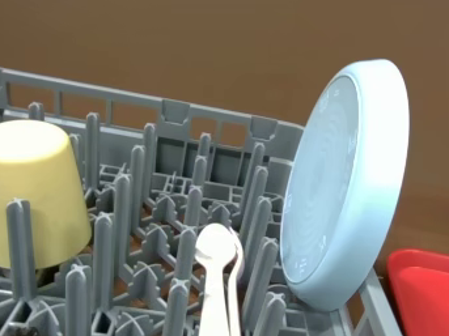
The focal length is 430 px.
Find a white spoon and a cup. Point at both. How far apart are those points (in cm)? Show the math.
White spoon: at (217, 306), depth ≈ 29.2 cm
Cup: at (30, 195), depth ≈ 26.2 cm
Gap across the image ≈ 13.6 cm
Depth gap = 29.2 - 26.2 = 3.0 cm
Straight-line distance = √(gap across the image² + depth gap²) = √(13.6² + 3.0²) = 13.9 cm
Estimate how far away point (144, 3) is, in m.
0.532
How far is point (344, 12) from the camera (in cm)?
53.2
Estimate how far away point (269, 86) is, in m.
0.584
